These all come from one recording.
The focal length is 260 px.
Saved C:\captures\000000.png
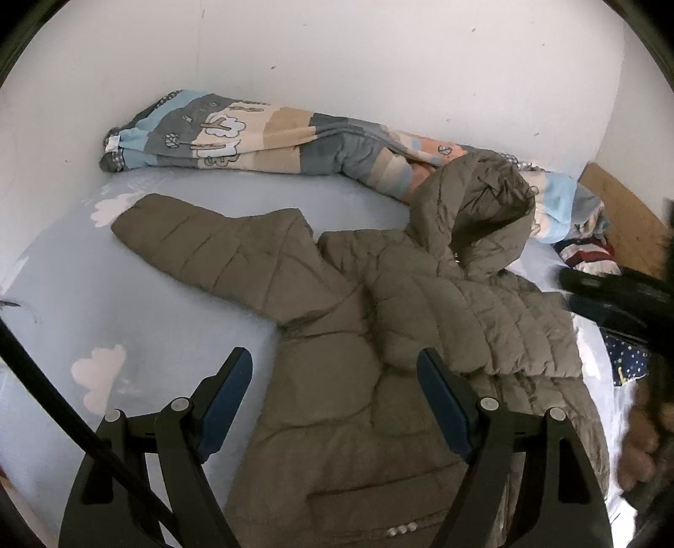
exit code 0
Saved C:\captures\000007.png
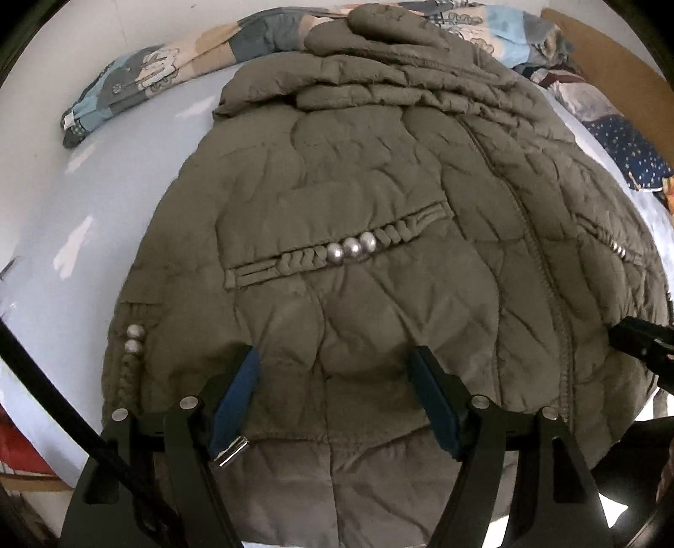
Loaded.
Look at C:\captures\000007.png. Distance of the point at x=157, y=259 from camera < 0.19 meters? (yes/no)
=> Yes
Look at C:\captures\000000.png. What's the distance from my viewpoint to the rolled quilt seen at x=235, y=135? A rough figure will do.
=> ~0.54 meters
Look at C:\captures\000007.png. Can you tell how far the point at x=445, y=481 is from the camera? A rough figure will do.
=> ~0.08 meters
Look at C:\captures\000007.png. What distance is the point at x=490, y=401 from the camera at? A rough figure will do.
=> ~0.07 meters
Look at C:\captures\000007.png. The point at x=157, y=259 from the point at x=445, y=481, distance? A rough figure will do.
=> ~0.19 meters
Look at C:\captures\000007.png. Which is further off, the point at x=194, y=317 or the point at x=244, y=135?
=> The point at x=244, y=135
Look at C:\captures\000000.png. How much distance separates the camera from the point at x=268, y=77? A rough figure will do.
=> ~0.78 meters
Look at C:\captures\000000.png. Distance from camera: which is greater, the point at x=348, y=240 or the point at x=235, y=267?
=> The point at x=348, y=240
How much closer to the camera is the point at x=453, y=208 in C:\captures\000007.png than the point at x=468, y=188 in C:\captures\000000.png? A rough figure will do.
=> 0.33 meters
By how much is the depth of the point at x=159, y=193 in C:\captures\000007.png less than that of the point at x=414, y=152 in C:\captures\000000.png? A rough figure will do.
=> 0.37 meters
